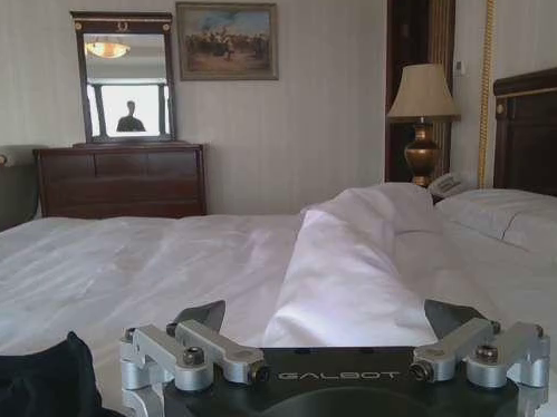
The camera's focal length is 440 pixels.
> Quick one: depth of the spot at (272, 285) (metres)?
0.959 m
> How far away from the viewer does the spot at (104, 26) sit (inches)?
134.8 in
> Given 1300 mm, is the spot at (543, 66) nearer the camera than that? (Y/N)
N
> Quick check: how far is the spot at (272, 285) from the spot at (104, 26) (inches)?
126.1 in
